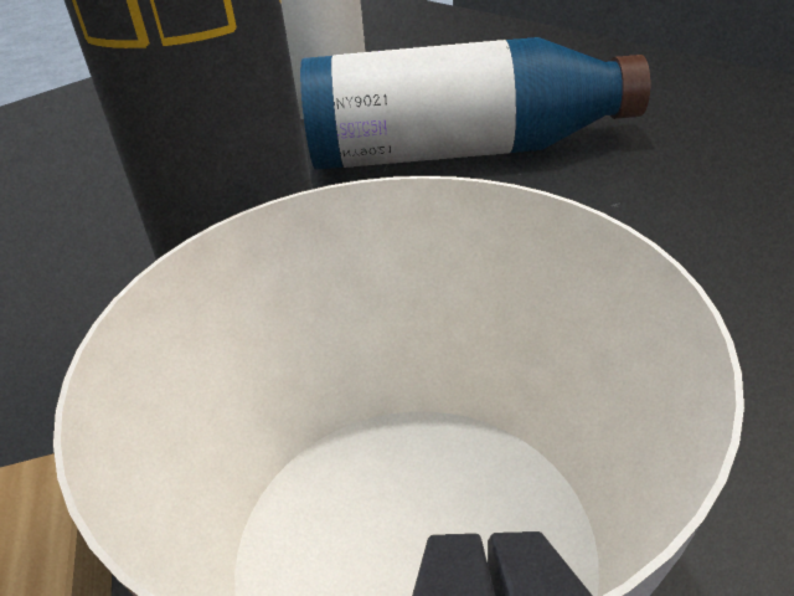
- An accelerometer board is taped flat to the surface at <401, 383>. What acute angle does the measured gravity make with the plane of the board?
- 14°
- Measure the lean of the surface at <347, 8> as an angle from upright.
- 0°
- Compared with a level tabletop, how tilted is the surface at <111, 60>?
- 90°
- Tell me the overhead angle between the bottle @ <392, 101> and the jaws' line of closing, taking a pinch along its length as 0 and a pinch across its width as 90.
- 1°
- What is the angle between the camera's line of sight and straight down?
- 52°
